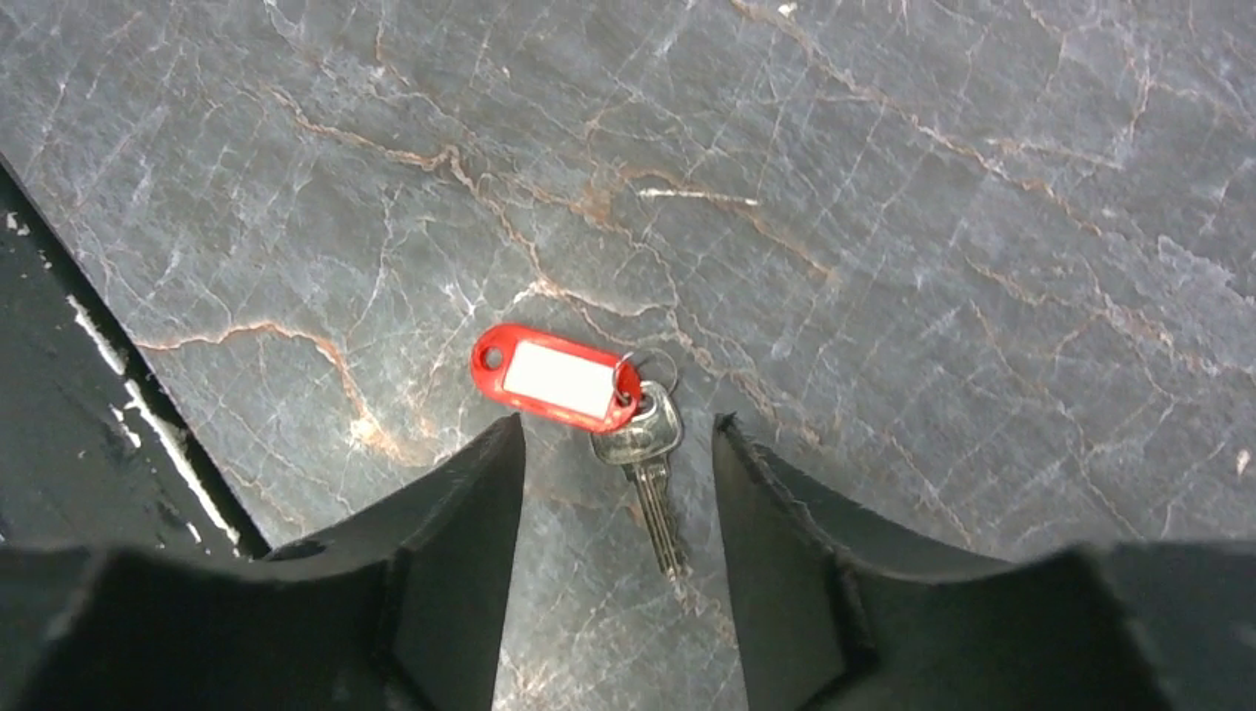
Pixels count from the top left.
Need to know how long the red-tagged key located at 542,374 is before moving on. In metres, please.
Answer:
It comes to about 0.049 metres.
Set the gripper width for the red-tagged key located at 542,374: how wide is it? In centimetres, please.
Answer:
About 2.1 centimetres across.
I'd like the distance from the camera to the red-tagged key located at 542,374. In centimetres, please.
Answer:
17.5 centimetres or so.
